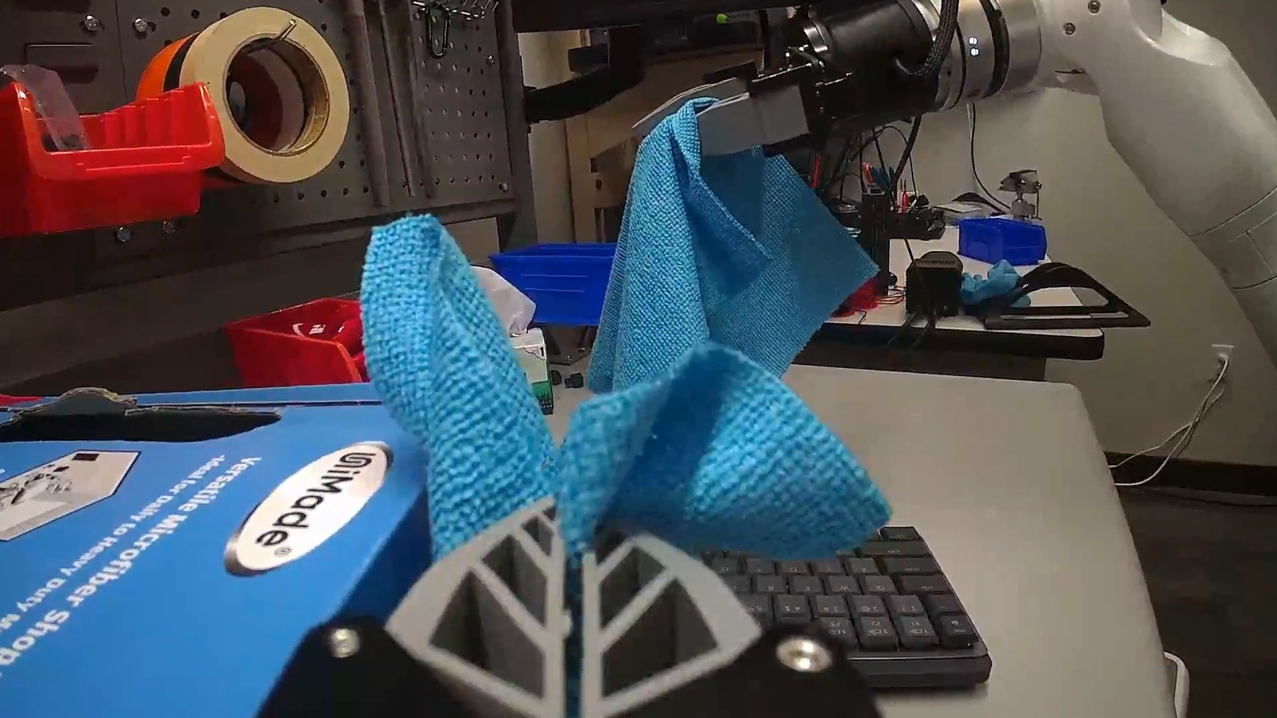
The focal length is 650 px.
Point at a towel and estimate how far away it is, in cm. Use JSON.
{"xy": [729, 256], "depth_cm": 34.5}
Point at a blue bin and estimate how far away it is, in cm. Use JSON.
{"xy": [985, 237], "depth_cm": 129.6}
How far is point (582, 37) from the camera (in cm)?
101.3
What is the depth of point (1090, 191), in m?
1.849
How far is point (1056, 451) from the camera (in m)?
0.497
